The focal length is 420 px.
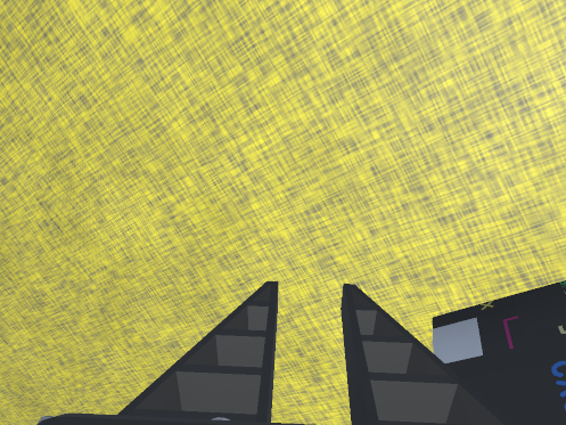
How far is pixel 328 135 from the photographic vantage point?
219 mm

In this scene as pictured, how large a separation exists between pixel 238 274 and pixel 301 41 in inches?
5.88

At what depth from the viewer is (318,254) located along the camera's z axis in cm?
25.3

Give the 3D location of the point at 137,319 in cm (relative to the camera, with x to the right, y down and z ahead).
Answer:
(-11.2, 8.2, 32.7)

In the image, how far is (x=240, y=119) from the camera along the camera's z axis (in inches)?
9.03

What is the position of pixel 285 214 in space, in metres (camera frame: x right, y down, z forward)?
(0.001, 0.001, 0.248)

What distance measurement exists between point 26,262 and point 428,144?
314 millimetres

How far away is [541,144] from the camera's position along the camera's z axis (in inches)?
7.55

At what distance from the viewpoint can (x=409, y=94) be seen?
0.652 ft

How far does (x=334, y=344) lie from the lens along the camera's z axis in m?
0.28

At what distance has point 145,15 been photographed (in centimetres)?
22.0

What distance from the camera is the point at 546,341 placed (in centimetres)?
19.1

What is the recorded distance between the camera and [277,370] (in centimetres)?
30.5

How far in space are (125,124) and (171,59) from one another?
5.3 cm

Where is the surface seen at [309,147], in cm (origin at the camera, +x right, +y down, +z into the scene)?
(1.4, -3.5, 22.5)
